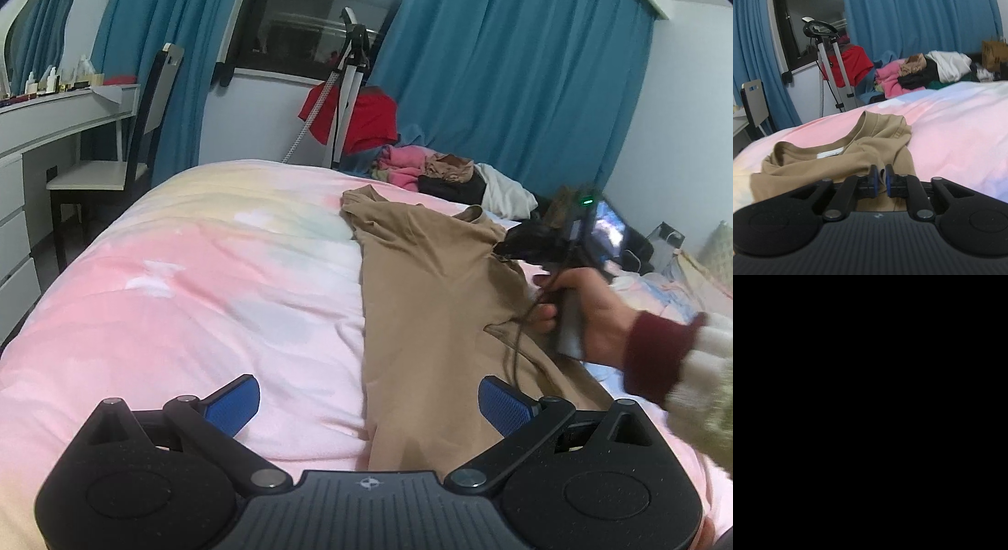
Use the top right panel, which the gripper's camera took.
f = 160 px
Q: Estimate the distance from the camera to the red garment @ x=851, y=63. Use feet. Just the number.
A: 3.3
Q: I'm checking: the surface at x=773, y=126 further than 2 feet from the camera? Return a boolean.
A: true
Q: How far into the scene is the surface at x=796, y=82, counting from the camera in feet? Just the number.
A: 4.7
